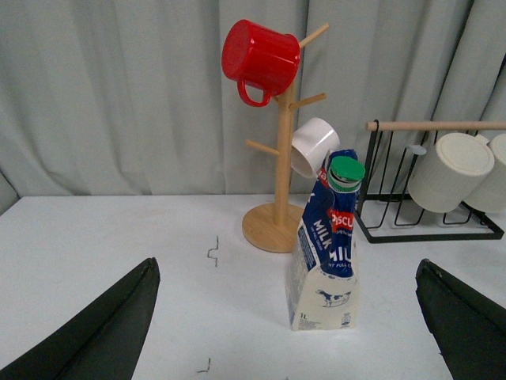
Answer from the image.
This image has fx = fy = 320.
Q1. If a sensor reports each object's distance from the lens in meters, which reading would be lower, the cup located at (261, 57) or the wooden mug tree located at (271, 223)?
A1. The cup

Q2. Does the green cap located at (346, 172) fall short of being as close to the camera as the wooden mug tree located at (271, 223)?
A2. No

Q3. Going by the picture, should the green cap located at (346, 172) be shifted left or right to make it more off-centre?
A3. Right

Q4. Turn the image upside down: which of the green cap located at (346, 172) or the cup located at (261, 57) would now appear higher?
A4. The green cap

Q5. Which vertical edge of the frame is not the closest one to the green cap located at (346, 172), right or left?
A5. Left

